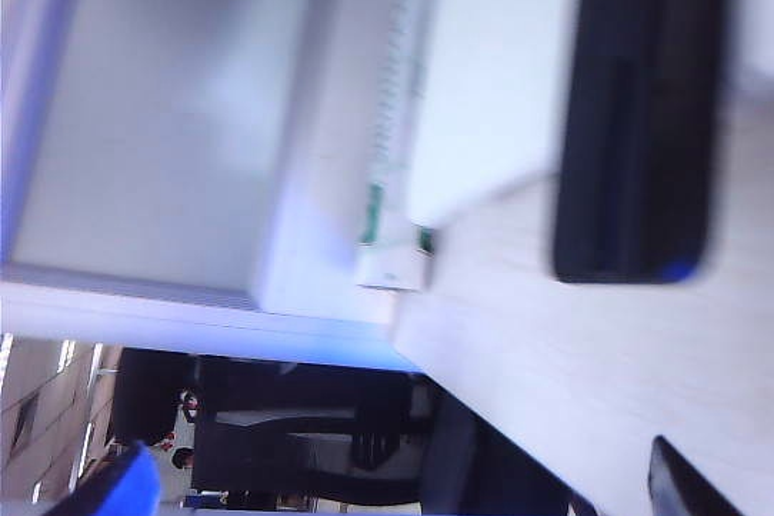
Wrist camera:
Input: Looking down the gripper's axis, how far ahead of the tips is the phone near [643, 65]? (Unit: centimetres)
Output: 12.5 cm.
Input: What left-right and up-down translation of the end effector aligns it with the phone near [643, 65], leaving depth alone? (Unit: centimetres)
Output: Right by 6.0 cm, then up by 1.2 cm.
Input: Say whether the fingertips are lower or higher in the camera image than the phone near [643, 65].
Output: Lower.
